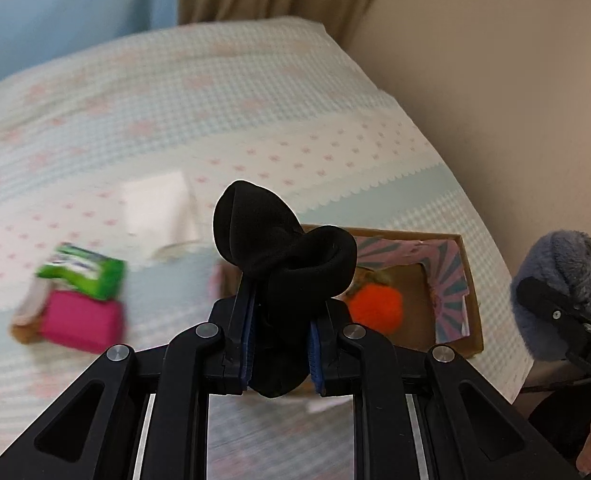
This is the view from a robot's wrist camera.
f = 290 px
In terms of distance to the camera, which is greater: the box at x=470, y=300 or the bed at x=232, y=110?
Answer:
bed
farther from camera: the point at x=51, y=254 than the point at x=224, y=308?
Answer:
Yep.
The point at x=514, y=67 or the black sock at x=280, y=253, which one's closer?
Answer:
black sock at x=280, y=253
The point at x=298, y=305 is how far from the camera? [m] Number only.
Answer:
0.097
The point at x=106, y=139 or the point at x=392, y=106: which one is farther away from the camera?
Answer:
point at x=392, y=106
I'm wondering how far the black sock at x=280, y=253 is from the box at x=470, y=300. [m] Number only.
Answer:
0.354
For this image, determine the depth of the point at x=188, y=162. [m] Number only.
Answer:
0.422
